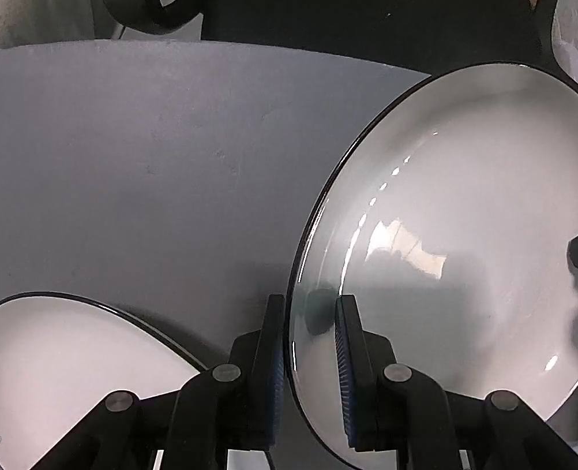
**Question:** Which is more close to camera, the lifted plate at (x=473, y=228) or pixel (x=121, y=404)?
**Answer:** pixel (x=121, y=404)

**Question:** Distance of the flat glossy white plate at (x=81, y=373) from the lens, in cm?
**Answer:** approximately 13.1 centimeters

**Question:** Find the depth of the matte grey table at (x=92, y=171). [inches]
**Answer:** approximately 5.2 inches

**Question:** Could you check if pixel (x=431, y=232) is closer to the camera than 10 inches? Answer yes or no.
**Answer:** yes

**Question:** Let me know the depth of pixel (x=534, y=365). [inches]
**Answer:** approximately 5.1 inches

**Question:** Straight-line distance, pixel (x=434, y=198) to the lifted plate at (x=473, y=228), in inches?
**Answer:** approximately 0.9 inches

